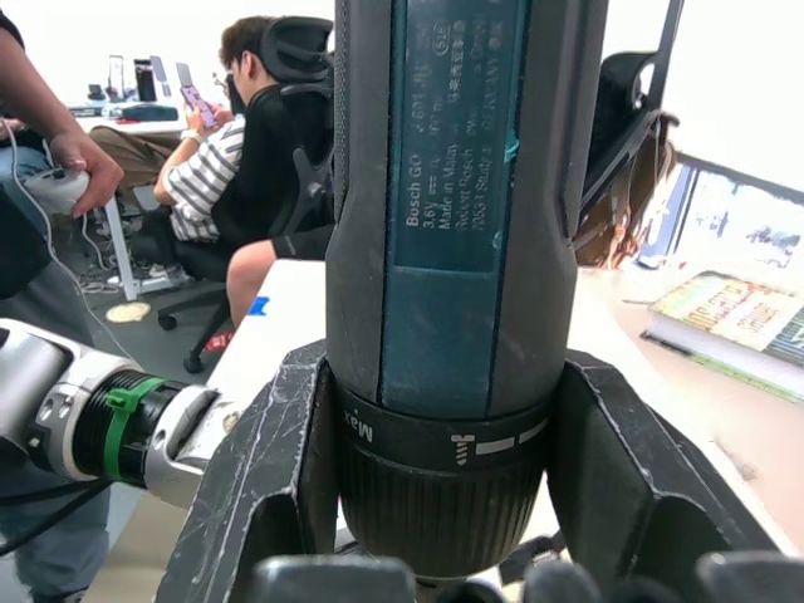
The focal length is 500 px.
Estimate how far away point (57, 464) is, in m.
0.236
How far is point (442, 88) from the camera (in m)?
0.058
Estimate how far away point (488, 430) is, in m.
0.069
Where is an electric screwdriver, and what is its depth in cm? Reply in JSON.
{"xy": [465, 99], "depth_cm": 5.8}
